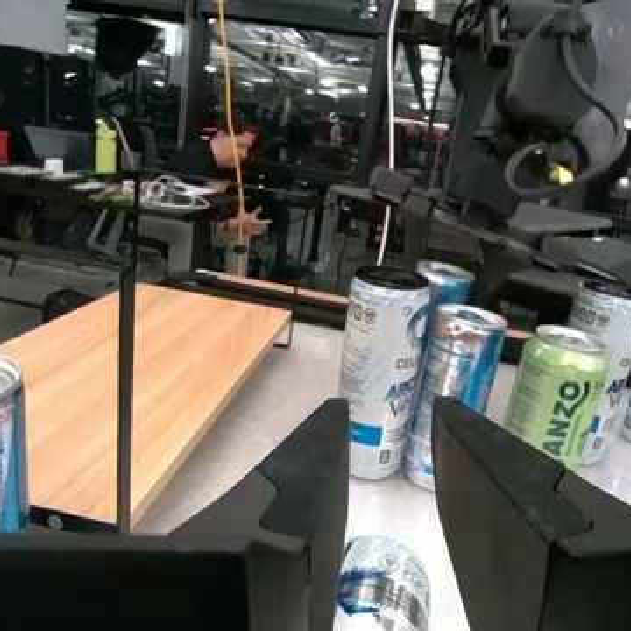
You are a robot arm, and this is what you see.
Prompt: Is the silver can at <389, 295> too wide to grasp if the fingers open to 10 cm? Return a boolean.
Response: false

Prompt: For a robot that picked up the silver can at <389, 295>, which way would it carry it to reach the green can at <561, 379>, left or right in the frame?
Response: right

Prompt: How should the green can at <561, 379> be displaced, using the camera's left/right, up/down and forward/back directions, so that it sits where the silver-topped can at <467, 330> is?
Response: 8.0 cm left, 3.8 cm up, 3.3 cm back

